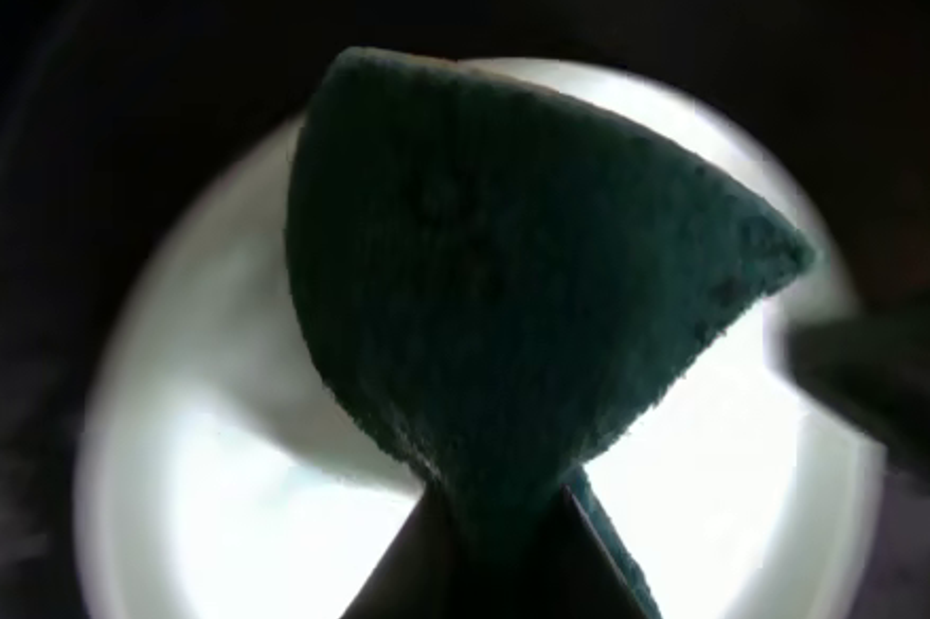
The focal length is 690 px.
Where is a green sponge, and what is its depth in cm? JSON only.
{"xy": [526, 251], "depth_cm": 8.1}
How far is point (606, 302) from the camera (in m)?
0.081
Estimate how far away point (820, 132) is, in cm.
19.9
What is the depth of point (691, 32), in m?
0.185
